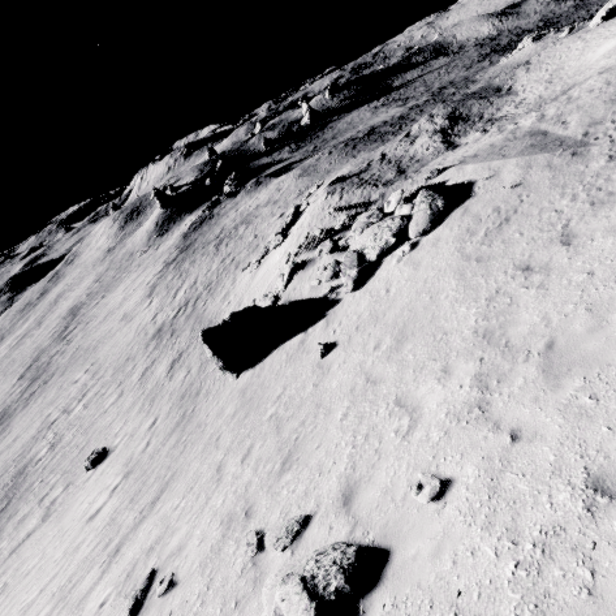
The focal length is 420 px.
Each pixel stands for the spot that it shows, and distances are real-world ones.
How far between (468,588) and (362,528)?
2.10m

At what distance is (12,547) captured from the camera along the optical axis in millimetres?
18868

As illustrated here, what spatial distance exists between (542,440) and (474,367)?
2228 mm

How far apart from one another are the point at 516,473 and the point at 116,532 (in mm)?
13005

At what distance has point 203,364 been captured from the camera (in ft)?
69.3

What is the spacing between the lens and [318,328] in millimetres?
14711

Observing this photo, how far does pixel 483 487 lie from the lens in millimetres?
5764

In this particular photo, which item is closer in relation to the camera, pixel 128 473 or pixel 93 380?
pixel 128 473

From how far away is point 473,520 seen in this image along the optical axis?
548 cm

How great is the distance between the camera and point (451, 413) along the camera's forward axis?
24.2 ft

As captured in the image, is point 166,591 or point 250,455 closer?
point 166,591

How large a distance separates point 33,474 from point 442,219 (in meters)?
28.3

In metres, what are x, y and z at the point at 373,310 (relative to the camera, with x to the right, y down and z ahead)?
(1.98, 0.11, 12.80)

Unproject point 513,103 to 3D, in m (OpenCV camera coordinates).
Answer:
(10.44, -10.36, 21.89)

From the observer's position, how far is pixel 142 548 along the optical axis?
438 inches

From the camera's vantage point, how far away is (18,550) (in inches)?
710

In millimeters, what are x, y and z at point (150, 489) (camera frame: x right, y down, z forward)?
(-5540, 6370, 14253)

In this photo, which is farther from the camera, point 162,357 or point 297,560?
point 162,357

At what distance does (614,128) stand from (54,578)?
21.8m

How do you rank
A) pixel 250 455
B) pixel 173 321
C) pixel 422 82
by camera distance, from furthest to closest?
pixel 422 82
pixel 173 321
pixel 250 455

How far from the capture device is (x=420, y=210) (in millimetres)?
14078

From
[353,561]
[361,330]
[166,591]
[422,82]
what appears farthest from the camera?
[422,82]

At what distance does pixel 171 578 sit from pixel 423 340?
784 cm
